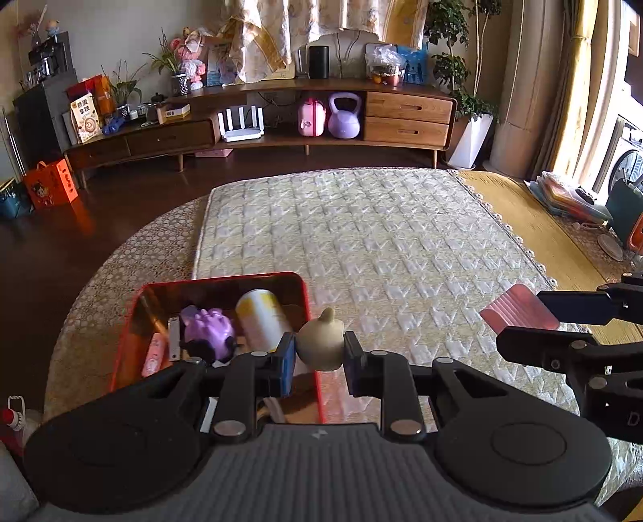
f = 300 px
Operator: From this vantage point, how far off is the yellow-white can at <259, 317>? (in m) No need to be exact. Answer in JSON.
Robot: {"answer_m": 0.27}
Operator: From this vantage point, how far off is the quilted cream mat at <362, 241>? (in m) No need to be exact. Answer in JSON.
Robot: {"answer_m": 0.43}
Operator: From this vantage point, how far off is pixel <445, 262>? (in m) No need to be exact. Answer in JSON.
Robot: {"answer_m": 0.40}
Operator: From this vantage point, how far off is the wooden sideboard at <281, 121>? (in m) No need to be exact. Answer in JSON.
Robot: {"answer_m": 1.74}
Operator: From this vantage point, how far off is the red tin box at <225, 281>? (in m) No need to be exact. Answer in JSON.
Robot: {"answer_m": 0.30}
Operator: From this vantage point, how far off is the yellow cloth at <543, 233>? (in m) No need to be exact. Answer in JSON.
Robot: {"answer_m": 0.46}
